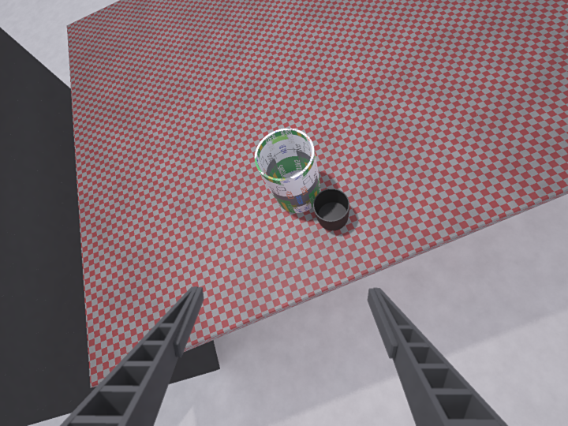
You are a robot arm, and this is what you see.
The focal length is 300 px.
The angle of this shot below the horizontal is 65 deg.
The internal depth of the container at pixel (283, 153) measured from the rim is 10.0 cm.
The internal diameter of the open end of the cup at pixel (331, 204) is 4.5 cm.
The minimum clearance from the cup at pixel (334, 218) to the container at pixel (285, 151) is 0.7 cm.
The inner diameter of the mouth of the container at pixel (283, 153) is 6.9 cm.
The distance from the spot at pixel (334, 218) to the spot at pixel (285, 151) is 11.7 cm.
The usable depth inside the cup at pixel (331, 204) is 4.1 cm.
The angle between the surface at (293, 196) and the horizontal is 89 deg.
